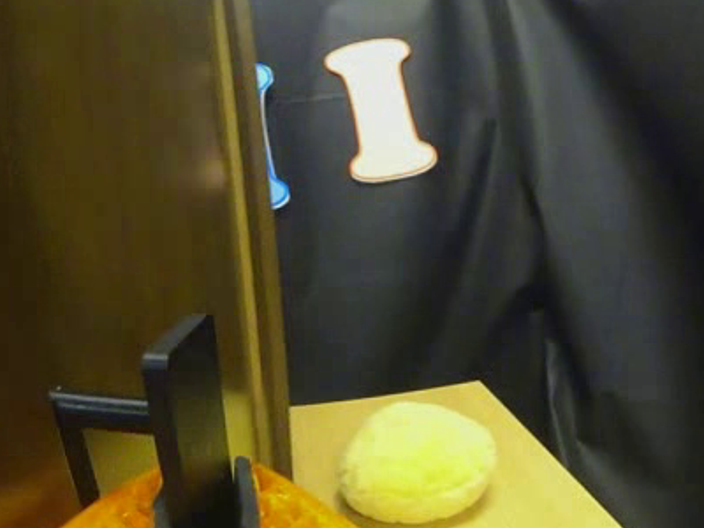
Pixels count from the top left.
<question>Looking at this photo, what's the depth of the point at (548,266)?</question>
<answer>999 mm</answer>
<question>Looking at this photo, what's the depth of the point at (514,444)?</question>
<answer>712 mm</answer>
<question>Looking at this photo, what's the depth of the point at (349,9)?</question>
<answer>1122 mm</answer>
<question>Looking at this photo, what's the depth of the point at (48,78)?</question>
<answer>132 mm</answer>
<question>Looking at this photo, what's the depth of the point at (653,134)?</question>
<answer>745 mm</answer>
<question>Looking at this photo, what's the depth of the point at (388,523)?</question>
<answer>583 mm</answer>
